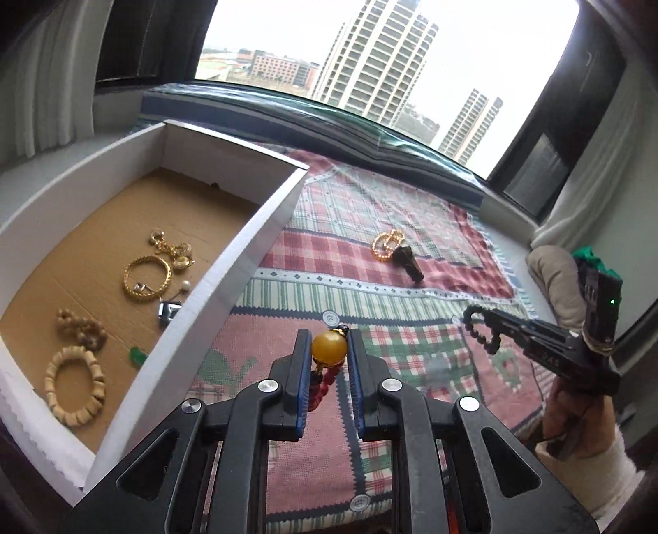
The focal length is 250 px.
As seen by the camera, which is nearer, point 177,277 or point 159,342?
point 159,342

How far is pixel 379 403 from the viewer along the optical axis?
2.78 inches

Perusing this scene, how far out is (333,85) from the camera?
0.664 meters

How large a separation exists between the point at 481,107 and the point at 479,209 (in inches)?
17.41

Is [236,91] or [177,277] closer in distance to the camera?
[177,277]

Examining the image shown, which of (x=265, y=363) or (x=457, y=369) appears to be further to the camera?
(x=457, y=369)

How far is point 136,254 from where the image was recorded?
0.901 feet

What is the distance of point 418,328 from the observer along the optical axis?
1.244 ft

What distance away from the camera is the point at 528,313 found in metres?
0.577

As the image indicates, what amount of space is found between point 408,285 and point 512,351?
11.79 inches

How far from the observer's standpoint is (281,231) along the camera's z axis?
41.3cm

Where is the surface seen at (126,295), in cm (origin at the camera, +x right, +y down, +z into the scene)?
(-24.0, 2.8, 23.5)

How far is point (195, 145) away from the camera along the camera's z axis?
375mm

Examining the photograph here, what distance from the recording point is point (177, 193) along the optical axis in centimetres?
37.8

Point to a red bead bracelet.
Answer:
(329, 348)

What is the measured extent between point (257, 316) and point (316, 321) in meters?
0.076

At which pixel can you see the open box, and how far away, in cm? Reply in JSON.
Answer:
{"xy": [230, 263], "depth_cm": 20.8}

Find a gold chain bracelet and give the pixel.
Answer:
[146,279]

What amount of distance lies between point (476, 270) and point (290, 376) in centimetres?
64.8

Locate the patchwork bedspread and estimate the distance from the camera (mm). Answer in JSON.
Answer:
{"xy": [370, 255], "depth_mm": 458}

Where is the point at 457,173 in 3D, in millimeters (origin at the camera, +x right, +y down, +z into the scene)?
(476, -361, 792)
